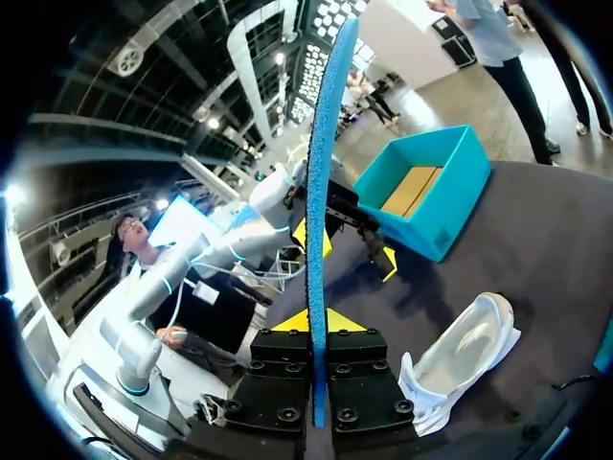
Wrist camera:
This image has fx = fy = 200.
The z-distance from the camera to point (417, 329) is 12.8 in.
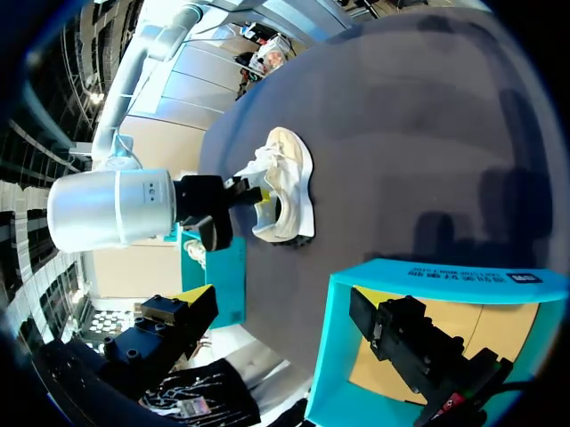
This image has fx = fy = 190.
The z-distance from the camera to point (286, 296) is 17.7 in.
